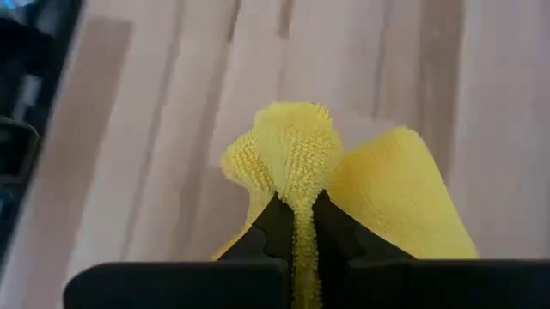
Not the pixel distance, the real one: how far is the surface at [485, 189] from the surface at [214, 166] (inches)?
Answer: They're about 8.0 inches apart.
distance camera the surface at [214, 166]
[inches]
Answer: It's roughly 8.7 inches from the lens.
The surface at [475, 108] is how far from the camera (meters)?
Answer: It's about 0.212 meters away.
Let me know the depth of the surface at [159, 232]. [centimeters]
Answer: Close to 21.6 centimeters.
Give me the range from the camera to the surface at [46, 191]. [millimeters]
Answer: The camera is 228 millimeters from the surface at [46, 191].
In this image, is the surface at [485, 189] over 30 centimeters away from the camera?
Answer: No.
